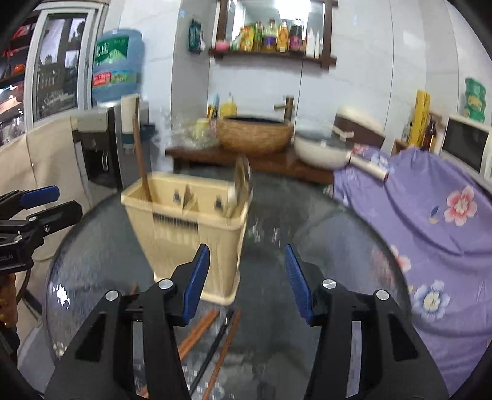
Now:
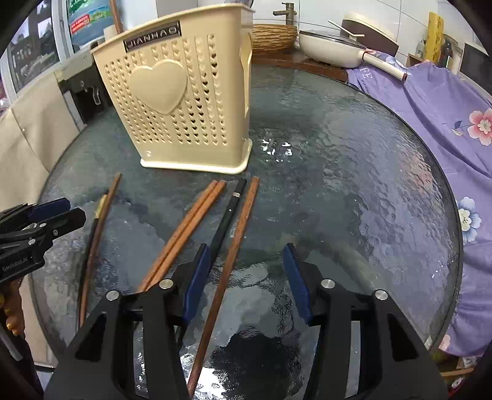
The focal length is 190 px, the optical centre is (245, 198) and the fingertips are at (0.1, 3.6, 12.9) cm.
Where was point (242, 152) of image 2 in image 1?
[233, 283]
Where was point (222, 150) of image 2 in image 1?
[217, 279]
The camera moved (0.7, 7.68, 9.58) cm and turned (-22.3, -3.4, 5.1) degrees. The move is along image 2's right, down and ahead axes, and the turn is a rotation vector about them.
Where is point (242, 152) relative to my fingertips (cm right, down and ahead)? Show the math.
Match in image 1: (233, 283)
Lens distortion: too large to triangulate
Estimated depth ≈ 18.7 cm
Right of the camera = (x − centre x) × depth / focal length = (242 − 245) × 18.7 / 190 = -0.3 cm
Down from the camera = (y − centre y) × depth / focal length = (152 − 198) × 18.7 / 190 = -4.5 cm
From the fingertips = (right, down, depth) − fingertips = (-0.3, -4.5, 18.7) − (0.1, 3.6, 12.9) = (-0.4, -8.1, 5.8) cm
Between the fingers? no
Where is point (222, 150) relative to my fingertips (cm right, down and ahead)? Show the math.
Match in image 1: (217, 279)
Lens distortion: too large to triangulate
Estimated depth ≈ 17.4 cm
Right of the camera ≈ -2.2 cm
Down from the camera ≈ -4.6 cm
From the fingertips = (right, down, depth) − fingertips = (-2.2, -4.6, 17.4) − (0.1, 3.6, 12.9) = (-2.3, -8.2, 4.5) cm
Between the fingers? no
